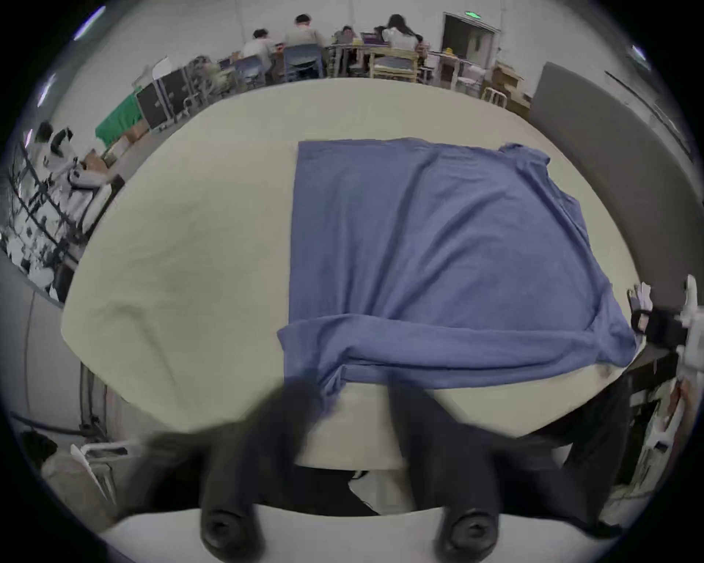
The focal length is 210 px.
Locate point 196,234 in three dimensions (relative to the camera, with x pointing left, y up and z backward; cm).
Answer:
(24.3, 7.5, -26.2)

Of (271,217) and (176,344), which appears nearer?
(176,344)

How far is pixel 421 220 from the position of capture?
266mm

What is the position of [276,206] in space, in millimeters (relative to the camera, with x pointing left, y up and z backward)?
(110, 110, -279)

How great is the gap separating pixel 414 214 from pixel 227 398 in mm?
318

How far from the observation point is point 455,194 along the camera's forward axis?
29.4cm

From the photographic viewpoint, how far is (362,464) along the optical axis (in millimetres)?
143

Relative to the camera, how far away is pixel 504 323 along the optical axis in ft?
0.653

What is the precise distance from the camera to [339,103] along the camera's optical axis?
505mm

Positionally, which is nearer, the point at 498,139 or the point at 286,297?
the point at 286,297

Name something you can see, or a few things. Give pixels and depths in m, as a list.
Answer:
- shirt [437, 247]: 0.244 m

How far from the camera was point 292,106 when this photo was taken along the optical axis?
51.3cm

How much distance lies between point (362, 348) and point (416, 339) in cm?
4.2

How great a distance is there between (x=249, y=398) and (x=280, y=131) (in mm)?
547

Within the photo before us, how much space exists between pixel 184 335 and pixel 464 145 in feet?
2.128

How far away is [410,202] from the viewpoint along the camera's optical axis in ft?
0.924

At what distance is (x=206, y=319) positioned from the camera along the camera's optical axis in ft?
0.677

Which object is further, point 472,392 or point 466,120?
point 466,120
